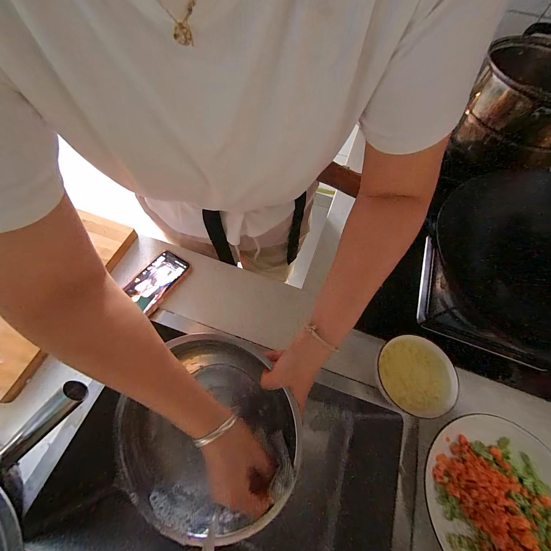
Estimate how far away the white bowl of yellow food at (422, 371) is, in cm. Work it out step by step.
Edge pixels: (418, 336), (418, 417)
Physical size ≈ 12.6 cm
Apparent size = 417 - 336 = 81 px
Focal length ≈ 250 px
Distance from the camera = focal length · physical size / apparent size = 250 · 12.6 / 81 = 38.9 cm
